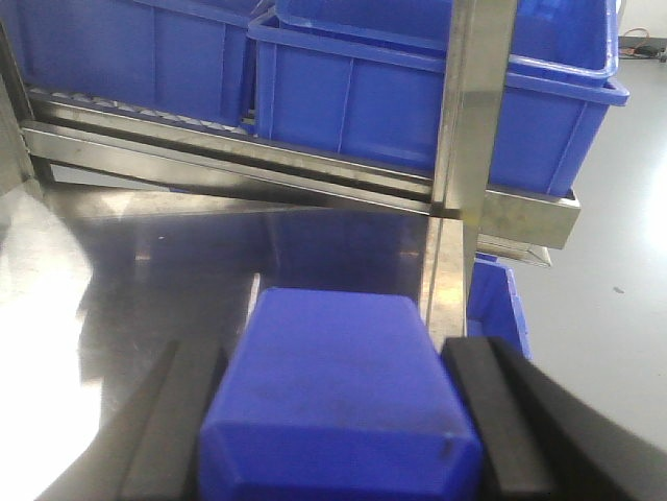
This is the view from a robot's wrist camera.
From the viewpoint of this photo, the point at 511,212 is 703 mm away.
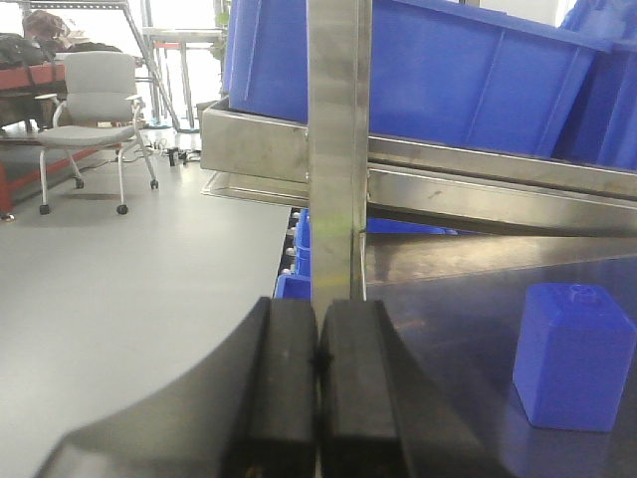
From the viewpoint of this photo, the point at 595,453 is 268 mm away.
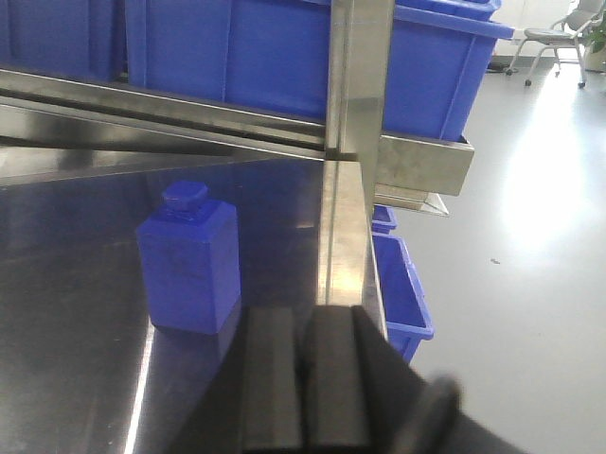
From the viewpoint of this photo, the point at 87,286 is 325 mm away.
